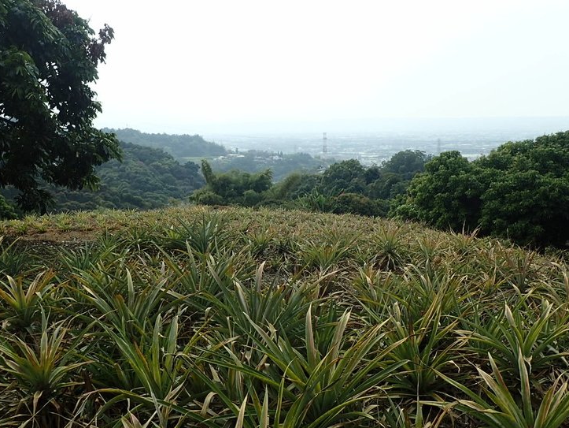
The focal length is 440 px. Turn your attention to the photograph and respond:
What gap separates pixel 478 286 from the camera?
3474 mm

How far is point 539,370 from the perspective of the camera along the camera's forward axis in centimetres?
243

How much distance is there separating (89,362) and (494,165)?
657 inches

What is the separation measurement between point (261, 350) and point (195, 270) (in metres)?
1.29

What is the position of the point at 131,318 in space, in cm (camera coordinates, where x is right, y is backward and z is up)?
(-88, -249, -61)

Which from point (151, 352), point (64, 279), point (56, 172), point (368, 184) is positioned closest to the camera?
point (151, 352)

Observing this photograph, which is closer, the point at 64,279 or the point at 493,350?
the point at 493,350

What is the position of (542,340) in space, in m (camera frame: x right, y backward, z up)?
(1.47, -2.47, -0.72)

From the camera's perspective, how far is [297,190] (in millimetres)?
33954

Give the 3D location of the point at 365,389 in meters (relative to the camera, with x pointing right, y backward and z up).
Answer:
(0.35, -1.88, -0.77)

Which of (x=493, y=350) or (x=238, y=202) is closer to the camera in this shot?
(x=493, y=350)

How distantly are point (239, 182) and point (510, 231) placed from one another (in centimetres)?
1904

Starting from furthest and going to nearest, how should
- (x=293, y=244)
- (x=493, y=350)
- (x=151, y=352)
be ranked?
(x=293, y=244), (x=493, y=350), (x=151, y=352)

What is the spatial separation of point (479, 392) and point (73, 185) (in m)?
6.63

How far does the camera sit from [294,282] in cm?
310

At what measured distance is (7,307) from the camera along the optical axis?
2796mm

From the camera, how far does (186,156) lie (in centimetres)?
7605

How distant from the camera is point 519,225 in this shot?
13124mm

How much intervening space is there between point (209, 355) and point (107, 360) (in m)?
0.51

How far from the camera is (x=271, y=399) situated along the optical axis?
1917 millimetres

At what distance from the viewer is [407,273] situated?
12.3 feet

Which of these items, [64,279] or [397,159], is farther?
[397,159]

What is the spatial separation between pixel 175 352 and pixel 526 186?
46.4 feet
